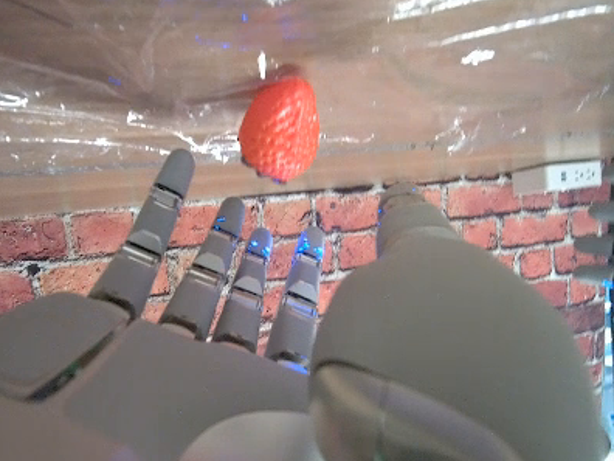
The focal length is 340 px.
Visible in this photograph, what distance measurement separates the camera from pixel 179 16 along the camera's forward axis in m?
0.111

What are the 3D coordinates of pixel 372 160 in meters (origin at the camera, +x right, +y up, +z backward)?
(0.072, 0.073, -0.419)

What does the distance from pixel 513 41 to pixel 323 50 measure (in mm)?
88

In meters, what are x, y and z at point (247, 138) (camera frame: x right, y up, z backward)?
(-0.030, 0.040, -0.168)

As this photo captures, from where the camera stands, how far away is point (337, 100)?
0.680 feet

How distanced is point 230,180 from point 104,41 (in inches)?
11.83

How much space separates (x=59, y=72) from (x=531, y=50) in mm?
210

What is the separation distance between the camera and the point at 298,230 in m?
0.608

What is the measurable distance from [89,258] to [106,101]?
41.6 cm

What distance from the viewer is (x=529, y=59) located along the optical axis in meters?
0.198

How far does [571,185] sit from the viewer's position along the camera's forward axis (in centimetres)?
73.7

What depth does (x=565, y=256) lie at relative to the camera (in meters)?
0.847

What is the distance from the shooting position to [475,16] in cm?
14.6

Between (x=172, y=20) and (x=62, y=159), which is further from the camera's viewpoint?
(x=62, y=159)

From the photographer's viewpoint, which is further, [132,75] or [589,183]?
[589,183]

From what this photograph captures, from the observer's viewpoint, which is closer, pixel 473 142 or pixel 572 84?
pixel 572 84

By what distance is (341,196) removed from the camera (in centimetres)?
64.4

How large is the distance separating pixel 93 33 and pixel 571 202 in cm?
98.3

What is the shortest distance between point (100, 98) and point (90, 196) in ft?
0.919

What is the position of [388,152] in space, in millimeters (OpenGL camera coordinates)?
(83, 74, -387)

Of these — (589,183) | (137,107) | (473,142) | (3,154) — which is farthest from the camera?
(589,183)

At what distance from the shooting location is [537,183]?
735 mm

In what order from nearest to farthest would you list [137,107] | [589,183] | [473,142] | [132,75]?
[132,75], [137,107], [473,142], [589,183]
